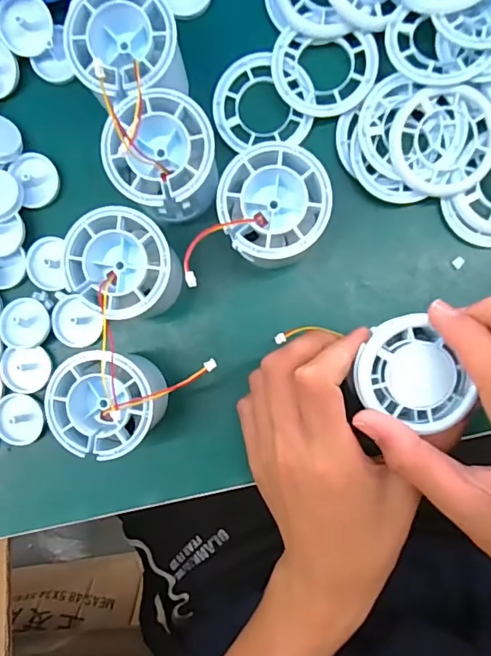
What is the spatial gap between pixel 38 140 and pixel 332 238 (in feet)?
0.611

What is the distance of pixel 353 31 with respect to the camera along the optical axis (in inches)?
11.41

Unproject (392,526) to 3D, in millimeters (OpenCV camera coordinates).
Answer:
(75, 102, 245)

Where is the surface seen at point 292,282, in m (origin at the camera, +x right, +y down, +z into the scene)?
(0.029, -0.027, 0.308)

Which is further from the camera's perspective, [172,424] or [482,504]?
[172,424]

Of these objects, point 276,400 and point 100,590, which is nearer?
point 276,400

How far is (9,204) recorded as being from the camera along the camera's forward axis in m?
0.296

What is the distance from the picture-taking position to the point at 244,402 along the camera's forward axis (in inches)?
11.12

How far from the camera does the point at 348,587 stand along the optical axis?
0.824 feet

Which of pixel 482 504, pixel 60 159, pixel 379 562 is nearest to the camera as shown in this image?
pixel 482 504

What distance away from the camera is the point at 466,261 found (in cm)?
29.6

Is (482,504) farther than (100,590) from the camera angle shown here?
No

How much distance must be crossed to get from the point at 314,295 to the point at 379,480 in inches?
4.67

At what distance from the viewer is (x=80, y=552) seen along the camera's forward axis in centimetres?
101.7

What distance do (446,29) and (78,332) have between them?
0.262m

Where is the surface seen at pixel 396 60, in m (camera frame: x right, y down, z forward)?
(0.081, -0.141, 0.280)

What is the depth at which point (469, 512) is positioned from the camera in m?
0.219

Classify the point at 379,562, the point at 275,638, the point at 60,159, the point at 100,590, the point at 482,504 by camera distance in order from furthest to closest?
1. the point at 100,590
2. the point at 60,159
3. the point at 275,638
4. the point at 379,562
5. the point at 482,504

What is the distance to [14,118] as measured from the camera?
30.8 cm

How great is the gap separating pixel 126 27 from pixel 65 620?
90.1cm

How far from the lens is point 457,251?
0.297 meters

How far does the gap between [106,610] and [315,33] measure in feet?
3.022

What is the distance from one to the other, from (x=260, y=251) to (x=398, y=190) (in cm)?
9.7
